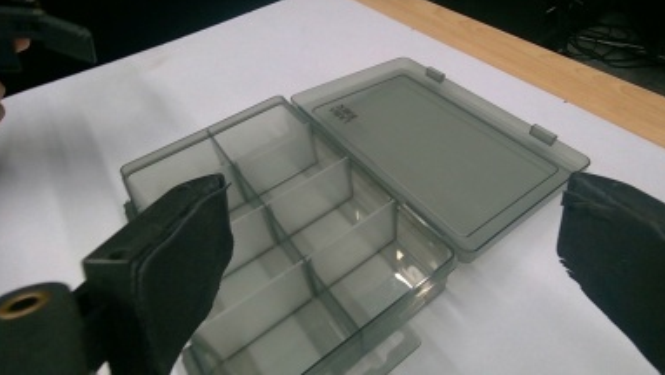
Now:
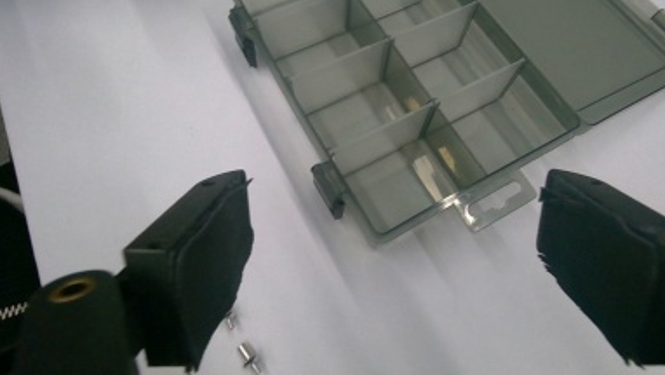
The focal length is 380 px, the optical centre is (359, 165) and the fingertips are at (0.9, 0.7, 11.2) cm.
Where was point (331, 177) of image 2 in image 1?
[207, 364]
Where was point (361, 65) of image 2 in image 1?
[250, 232]
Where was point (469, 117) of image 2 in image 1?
[368, 264]
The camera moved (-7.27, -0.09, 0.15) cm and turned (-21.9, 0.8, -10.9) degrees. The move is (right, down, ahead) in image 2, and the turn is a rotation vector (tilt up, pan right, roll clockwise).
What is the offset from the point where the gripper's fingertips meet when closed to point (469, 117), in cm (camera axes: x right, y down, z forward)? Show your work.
Match in image 1: (368, 264)
Lens distortion: small
Corrected for the turn = (368, 264) rotated by (21.9, -0.8, 10.9) degrees = (358, 117)
Parallax in x = 358 - 469 = -111 px
Pixels from centre = 358 - 359 = -1 px
Depth = (focal length * move right - pixels from centre * move ahead) / parallax = (380 * (-7.27) - (-1) * 0.15) / (-111) = (-2762.6 - (-0.15)) / (-111) = -2762.45 / (-111) = 24.9 cm
Right of the camera = (x - centre x) * depth / focal length = (469 - 359) * 24.9 / 380 = 7.2 cm
Down from the camera = (y - centre y) * depth / focal length = (117 - 165) * 24.9 / 380 = -3.1 cm
Offset = (right, down, depth) - fingertips = (7.2, -3.1, 24.9) - (0.9, 0.7, 11.2) = (6.3, -3.8, 13.7) cm
Is that point where the fingertips would close? no
